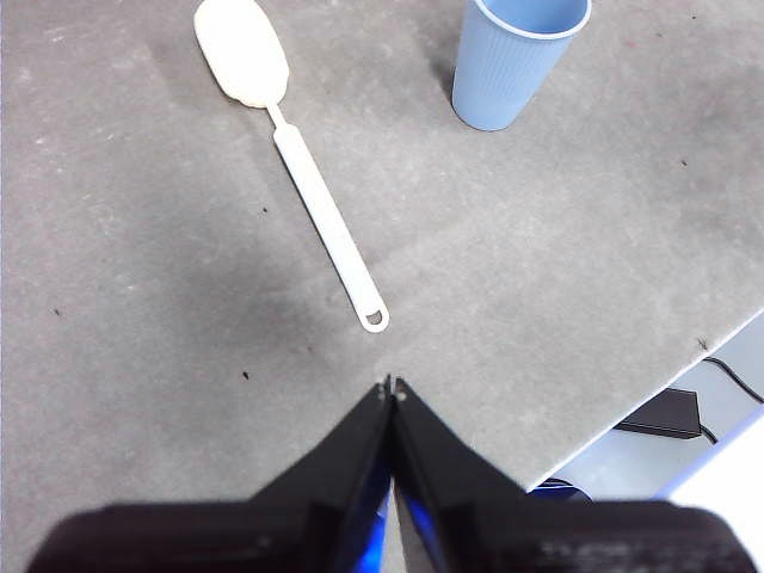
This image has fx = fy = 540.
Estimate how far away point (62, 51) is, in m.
0.418
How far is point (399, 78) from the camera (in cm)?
45.3
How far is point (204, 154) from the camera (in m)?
0.398
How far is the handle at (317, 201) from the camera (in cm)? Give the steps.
Physical span: about 17.1 cm
Edges: (279, 122), (381, 331)
Span in pixels = sqrt((381 - 279)^2 + (331 - 122)^2) = 233 px
Distance from the camera = focal length * physical span / span in pixels = 540 * 17.1 / 233 = 39.6 cm
